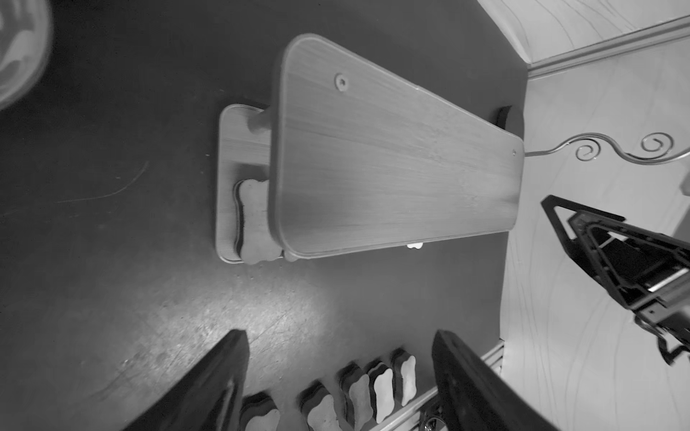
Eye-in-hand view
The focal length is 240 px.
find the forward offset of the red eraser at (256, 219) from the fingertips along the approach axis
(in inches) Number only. 4.9
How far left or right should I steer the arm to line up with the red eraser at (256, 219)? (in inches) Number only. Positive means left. 2.9
